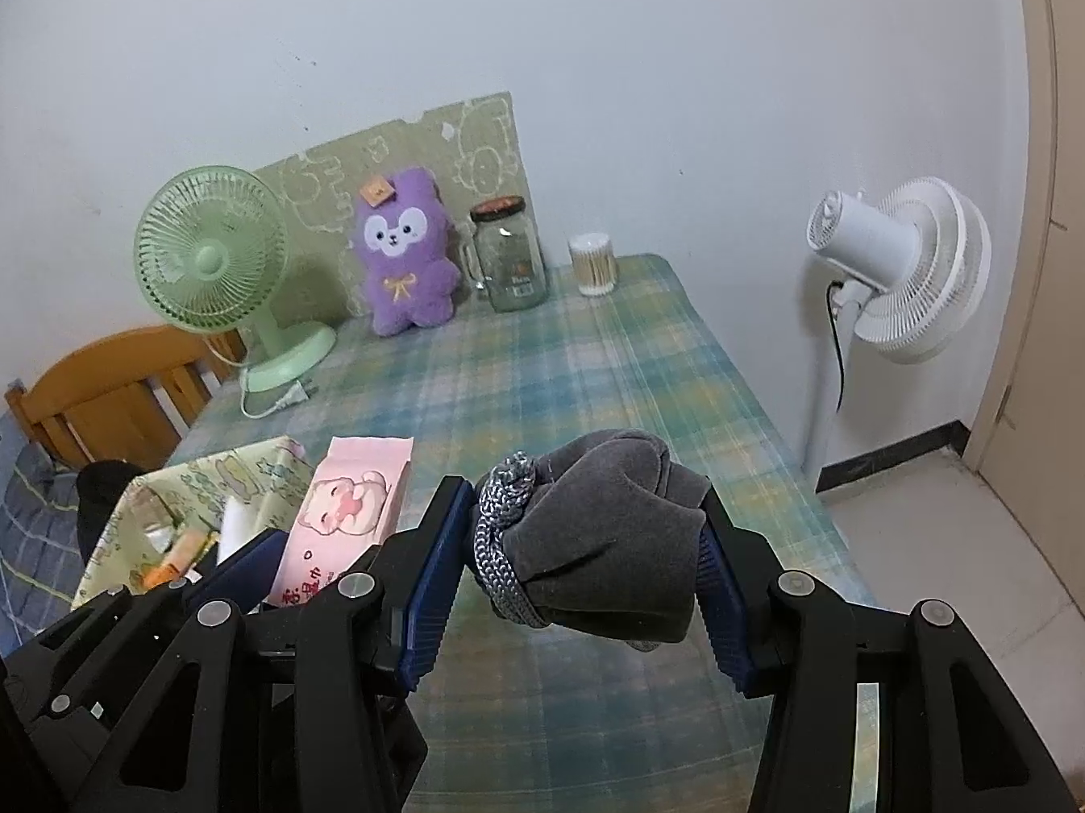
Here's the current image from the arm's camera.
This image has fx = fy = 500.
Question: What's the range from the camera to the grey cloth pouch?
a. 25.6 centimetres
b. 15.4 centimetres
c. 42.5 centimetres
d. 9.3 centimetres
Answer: d

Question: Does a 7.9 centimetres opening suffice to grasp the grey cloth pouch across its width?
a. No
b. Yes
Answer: b

